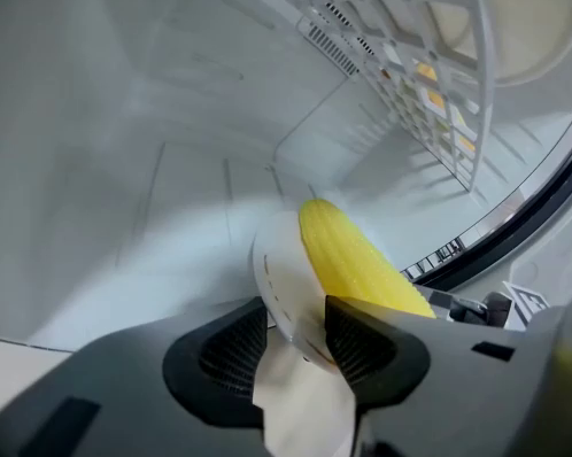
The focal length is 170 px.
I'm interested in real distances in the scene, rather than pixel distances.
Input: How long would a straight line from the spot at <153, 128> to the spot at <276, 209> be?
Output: Around 143 millimeters, point to point.
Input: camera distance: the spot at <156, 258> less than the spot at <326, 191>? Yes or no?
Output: yes
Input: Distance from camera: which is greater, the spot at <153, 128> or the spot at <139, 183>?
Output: It's the spot at <153, 128>.
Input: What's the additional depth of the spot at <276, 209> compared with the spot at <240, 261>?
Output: The spot at <276, 209> is 50 millimeters farther back.
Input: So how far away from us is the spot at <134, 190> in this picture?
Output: Close to 94 millimeters.
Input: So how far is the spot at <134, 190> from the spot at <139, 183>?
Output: Approximately 7 millimeters.
